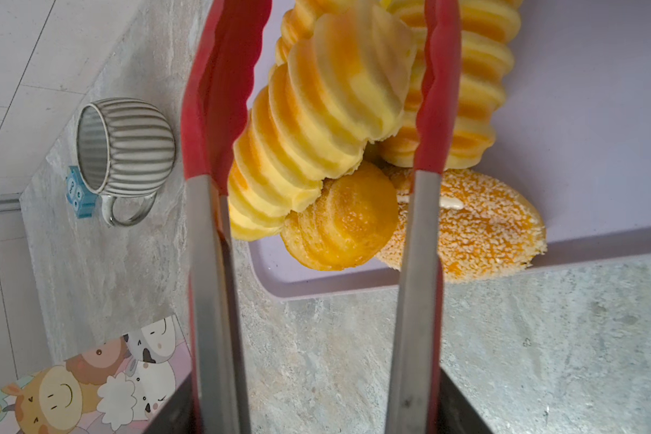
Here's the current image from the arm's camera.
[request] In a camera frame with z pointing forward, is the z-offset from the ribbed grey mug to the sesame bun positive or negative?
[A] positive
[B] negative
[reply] B
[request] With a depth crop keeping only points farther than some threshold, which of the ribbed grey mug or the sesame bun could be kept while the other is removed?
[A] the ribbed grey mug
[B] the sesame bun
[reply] A
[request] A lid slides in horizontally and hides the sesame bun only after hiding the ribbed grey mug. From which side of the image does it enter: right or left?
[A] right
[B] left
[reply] B
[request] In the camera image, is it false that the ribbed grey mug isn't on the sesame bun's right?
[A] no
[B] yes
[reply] A
